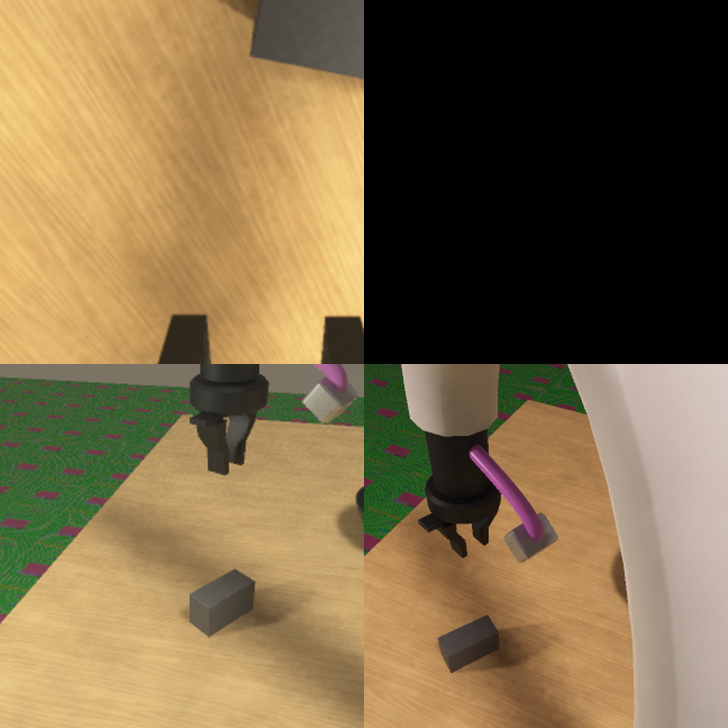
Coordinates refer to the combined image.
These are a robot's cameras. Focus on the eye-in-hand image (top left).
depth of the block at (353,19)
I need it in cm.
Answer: 20.1 cm.
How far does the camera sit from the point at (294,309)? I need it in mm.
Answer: 347 mm.
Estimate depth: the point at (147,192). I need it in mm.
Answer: 312 mm.
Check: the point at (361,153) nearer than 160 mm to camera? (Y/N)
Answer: N.
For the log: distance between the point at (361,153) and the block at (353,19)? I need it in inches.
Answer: 3.7 in.
